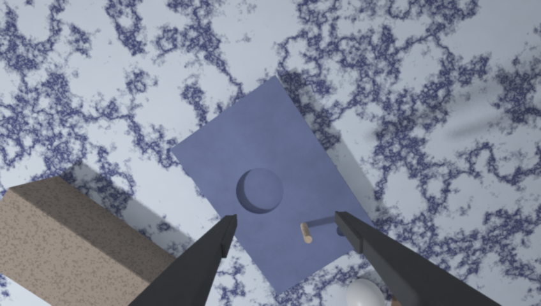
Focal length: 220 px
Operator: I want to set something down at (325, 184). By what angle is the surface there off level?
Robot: 0°
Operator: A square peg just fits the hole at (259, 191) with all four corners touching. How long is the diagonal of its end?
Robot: 5cm
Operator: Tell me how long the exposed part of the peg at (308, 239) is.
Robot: 3cm
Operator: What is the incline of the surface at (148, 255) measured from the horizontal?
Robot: 90°
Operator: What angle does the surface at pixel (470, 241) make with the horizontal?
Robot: 0°
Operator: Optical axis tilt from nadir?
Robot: 7°
